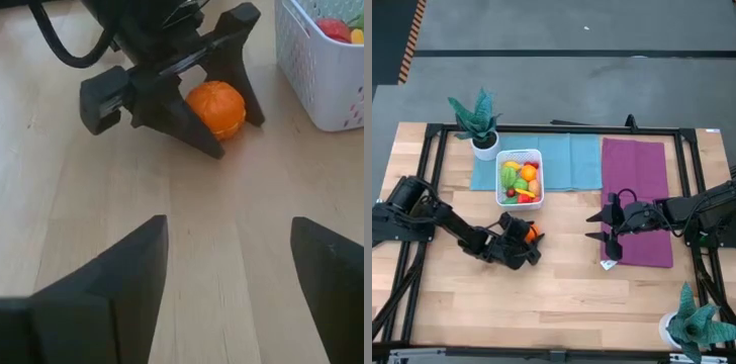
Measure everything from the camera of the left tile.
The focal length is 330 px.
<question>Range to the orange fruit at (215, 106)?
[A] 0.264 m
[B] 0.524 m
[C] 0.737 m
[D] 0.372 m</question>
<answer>A</answer>
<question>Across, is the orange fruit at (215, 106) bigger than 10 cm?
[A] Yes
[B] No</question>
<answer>B</answer>
